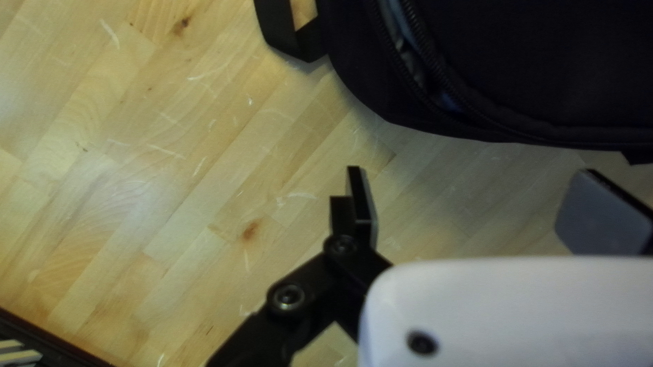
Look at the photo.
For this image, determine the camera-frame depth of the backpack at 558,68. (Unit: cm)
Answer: 16.6 cm.
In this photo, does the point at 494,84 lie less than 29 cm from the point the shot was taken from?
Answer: yes
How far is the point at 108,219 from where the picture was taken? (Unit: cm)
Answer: It's roughly 30.2 cm from the lens.
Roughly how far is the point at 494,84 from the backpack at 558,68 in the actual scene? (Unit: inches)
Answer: I get 1.2 in.
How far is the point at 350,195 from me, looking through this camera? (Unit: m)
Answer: Estimated at 0.124 m.
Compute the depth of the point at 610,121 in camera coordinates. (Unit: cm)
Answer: Around 17.3 cm.
